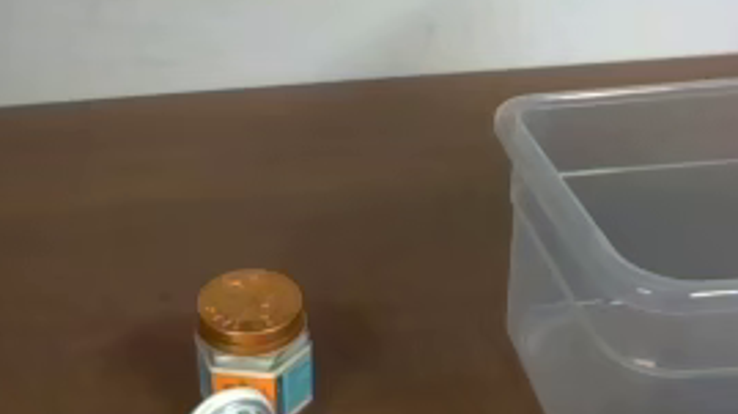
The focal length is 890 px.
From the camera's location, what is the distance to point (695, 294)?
246 millimetres

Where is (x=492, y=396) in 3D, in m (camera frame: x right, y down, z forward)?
(0.047, 0.074, 0.356)

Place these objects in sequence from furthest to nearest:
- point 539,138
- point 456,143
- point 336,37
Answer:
1. point 336,37
2. point 456,143
3. point 539,138

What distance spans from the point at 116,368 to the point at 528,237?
0.175m

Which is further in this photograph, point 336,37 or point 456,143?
point 336,37

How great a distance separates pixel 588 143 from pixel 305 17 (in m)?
0.297

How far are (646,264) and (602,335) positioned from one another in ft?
0.485

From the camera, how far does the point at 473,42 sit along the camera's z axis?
25.07 inches

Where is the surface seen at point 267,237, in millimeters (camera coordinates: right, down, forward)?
(-53, 16, 454)

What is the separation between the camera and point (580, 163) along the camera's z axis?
0.365 metres

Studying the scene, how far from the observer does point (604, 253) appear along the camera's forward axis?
0.259 m

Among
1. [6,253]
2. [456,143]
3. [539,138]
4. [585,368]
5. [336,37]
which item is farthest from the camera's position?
[336,37]

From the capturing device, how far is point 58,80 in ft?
1.969

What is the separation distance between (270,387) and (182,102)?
1.069ft

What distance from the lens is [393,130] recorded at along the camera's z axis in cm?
56.4

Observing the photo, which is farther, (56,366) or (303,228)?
(303,228)

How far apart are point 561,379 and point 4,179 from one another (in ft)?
1.134

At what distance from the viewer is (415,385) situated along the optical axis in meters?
0.361

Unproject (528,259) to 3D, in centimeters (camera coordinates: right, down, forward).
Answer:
(5.7, 1.9, 33.9)

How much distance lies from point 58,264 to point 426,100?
275 mm

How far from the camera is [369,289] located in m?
0.417

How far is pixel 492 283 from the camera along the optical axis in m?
0.424
